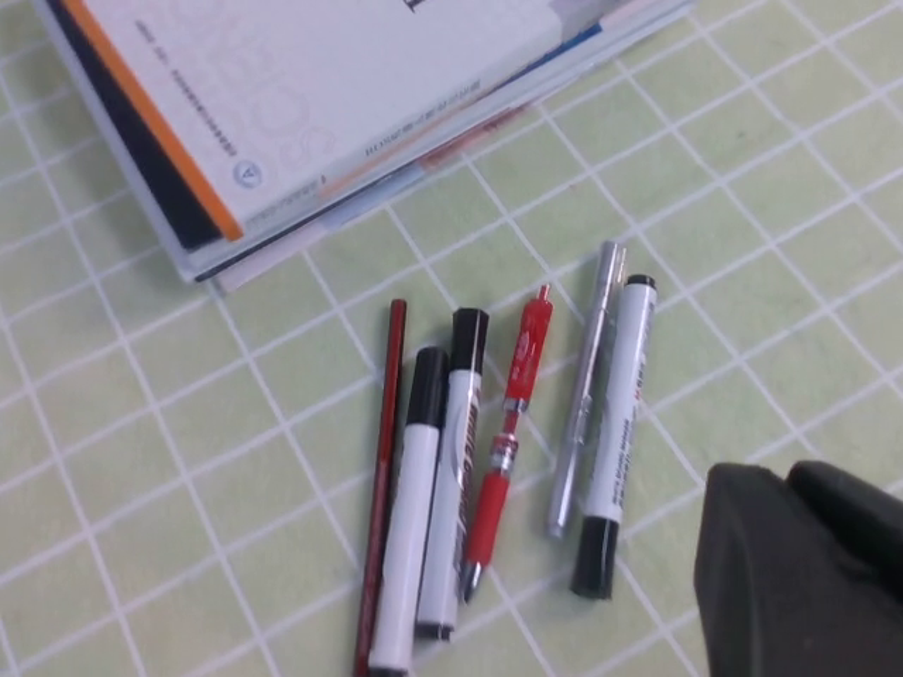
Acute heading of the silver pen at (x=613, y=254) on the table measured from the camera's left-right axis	76 degrees
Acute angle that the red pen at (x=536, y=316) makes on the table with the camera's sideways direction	75 degrees
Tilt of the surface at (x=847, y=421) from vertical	90 degrees
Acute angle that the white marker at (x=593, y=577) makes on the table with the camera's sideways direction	77 degrees
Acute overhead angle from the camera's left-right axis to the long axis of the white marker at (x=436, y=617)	84 degrees
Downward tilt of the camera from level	67 degrees
